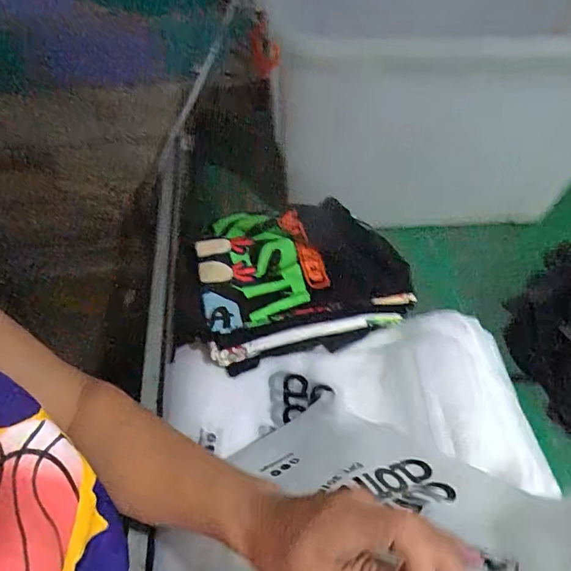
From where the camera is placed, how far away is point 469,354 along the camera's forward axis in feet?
1.94

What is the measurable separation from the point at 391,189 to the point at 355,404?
638 mm

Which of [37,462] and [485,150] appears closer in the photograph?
[37,462]

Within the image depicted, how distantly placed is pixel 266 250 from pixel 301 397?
0.650ft

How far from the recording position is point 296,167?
1.12 metres

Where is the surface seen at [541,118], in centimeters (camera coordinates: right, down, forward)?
(43.0, -28.0, 79.0)

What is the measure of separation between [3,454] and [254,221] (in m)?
0.47

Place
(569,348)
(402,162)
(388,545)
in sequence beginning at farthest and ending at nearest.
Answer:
(402,162) → (569,348) → (388,545)

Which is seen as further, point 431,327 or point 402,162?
point 402,162

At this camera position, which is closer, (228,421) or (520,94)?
(228,421)

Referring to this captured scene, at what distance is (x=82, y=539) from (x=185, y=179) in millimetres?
830

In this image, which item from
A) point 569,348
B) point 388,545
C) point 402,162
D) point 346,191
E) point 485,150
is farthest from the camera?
point 346,191

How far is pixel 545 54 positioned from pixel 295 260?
44.6cm

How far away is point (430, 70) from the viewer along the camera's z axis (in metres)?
0.69

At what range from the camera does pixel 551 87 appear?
2.333ft

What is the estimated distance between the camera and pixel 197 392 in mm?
603

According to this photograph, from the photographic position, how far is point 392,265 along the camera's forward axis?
65.6 centimetres

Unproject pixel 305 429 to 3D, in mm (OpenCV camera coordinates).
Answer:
(24, 171, 561)

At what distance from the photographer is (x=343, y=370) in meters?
0.61

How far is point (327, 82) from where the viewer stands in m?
0.88

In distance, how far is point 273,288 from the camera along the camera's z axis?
0.60 metres

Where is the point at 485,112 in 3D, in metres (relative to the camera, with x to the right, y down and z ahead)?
(0.331, -0.287, 0.780)

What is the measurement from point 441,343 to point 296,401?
0.654 ft
